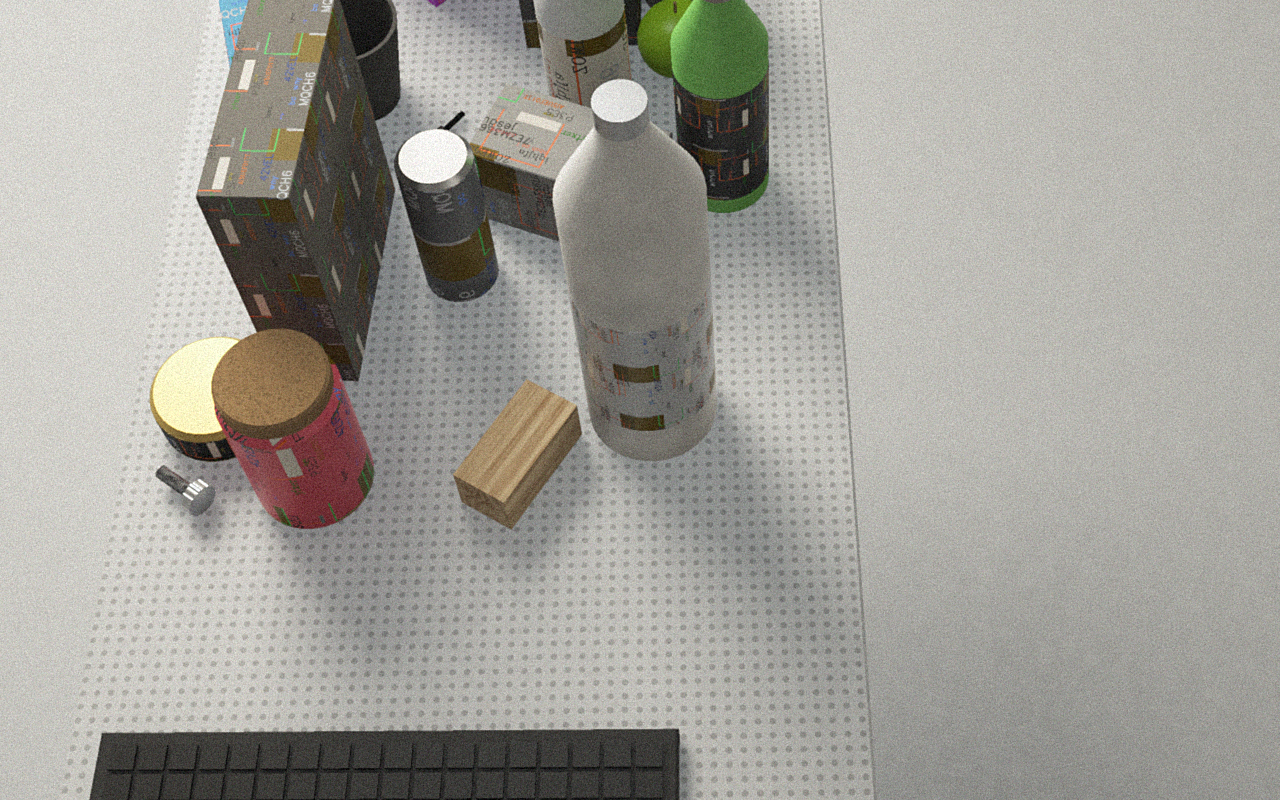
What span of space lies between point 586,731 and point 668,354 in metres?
0.23

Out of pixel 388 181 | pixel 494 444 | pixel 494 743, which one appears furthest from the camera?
pixel 388 181

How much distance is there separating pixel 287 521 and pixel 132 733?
16.6cm

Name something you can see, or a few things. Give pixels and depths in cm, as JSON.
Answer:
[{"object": "bolt", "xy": [191, 493], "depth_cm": 113.7}, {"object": "box", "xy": [299, 178], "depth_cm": 104.8}]

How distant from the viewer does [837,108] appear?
2.29 metres

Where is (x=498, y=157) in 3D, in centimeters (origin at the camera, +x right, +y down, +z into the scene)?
(-9.9, -17.0, 120.6)

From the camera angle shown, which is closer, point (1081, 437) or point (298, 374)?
point (298, 374)

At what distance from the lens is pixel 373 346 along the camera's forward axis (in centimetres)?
121.9

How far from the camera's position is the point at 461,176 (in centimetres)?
112.6

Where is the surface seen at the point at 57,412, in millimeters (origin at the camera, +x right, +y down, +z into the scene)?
(-715, 15, 2109)

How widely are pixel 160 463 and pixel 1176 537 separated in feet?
3.93

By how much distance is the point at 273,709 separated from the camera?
1078mm

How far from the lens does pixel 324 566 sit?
3.705 feet

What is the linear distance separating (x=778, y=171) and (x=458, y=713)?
1.552 feet

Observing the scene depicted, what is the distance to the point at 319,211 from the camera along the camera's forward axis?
3.588 ft

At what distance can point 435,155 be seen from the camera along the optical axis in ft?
3.72

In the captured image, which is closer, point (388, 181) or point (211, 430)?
point (211, 430)

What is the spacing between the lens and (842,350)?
119.2 cm
